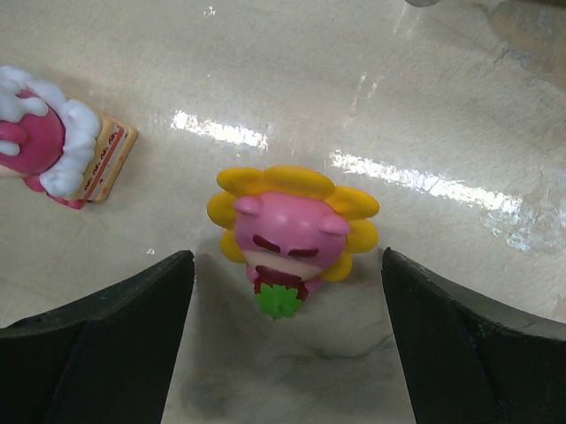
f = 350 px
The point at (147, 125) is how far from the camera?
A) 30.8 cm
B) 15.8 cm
B) 15.8 cm
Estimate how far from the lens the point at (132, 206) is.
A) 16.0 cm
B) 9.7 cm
A) 16.0 cm
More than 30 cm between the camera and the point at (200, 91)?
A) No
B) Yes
A) No
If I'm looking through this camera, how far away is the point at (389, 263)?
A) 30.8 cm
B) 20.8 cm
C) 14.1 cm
C) 14.1 cm
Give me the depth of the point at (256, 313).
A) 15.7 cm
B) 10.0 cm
A) 15.7 cm
